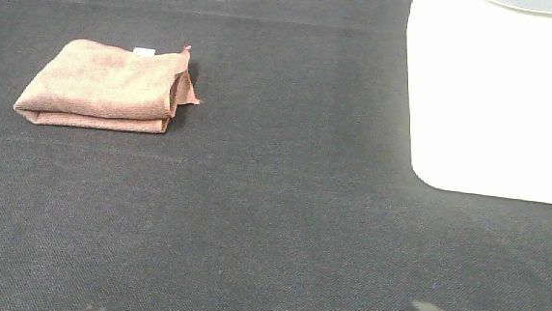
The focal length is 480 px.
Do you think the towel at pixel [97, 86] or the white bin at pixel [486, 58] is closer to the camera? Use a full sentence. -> Depth-wise, of the towel at pixel [97, 86] and the white bin at pixel [486, 58], the nearer is the white bin.
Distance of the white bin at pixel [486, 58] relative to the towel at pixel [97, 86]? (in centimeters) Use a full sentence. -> distance from the towel at pixel [97, 86] to the white bin at pixel [486, 58] is roughly 39 cm
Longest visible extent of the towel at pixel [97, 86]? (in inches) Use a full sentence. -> The maximum extent of the towel at pixel [97, 86] is roughly 7 in.
